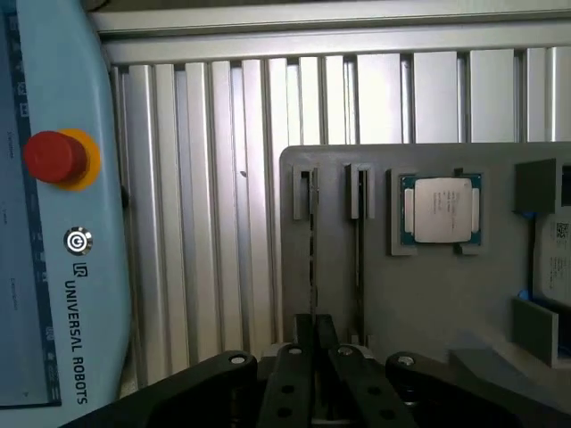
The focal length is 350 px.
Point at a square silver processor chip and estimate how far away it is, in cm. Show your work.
Position in the image: (442, 200)
Edges: (442, 177), (442, 242)
Size in pixels = 242 − 177 = 65 px
Actual size ≈ 4.3 cm
Depth = focal length × actual size ÷ size in pixels = 350 × 4.3 ÷ 65 = 23.2 cm
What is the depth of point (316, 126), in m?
0.25
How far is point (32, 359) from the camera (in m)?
0.22
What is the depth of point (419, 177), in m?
0.23
